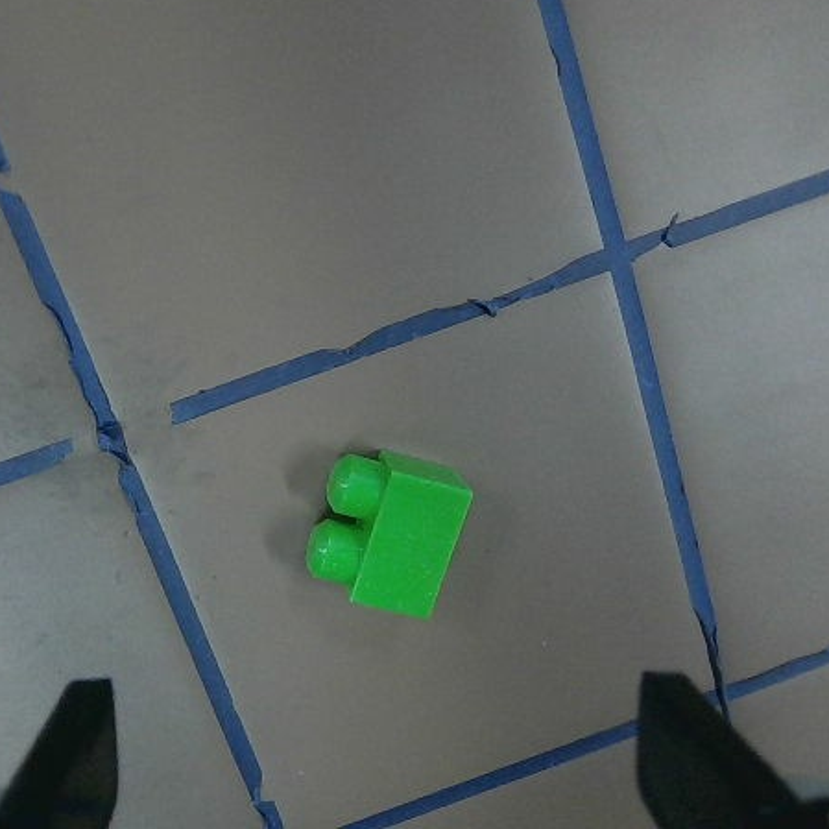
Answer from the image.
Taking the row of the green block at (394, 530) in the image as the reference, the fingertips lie below it.
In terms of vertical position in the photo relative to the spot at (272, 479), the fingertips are further down.
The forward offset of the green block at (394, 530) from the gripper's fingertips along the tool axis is 21 cm.
